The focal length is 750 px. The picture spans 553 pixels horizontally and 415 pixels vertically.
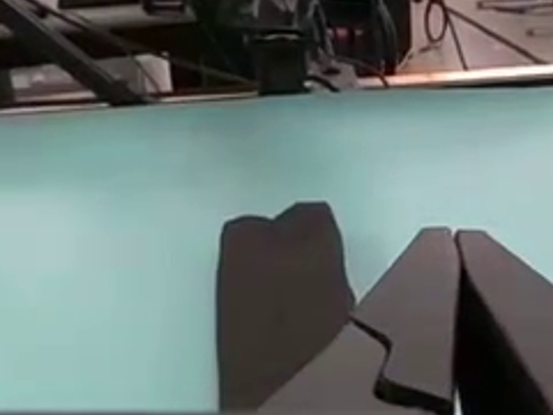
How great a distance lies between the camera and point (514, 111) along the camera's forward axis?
728 millimetres

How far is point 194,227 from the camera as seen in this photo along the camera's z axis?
0.563 m

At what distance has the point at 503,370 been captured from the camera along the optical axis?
0.240 feet

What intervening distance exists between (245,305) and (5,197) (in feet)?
0.875

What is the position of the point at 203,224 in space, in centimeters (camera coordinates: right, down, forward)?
(-5.1, 1.1, 56.5)

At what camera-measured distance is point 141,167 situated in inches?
25.86

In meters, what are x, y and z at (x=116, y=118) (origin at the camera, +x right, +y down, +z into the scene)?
(-0.155, -0.089, 0.757)

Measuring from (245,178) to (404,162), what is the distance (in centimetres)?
13.6

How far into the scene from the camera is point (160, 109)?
77.9 cm

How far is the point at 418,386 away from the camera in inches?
2.48

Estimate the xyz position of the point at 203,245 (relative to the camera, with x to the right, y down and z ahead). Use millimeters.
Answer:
(-49, 25, 539)

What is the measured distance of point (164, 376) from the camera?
1.368 ft

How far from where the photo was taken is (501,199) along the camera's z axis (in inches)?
22.34

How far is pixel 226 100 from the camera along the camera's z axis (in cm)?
79.2

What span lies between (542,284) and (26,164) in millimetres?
639
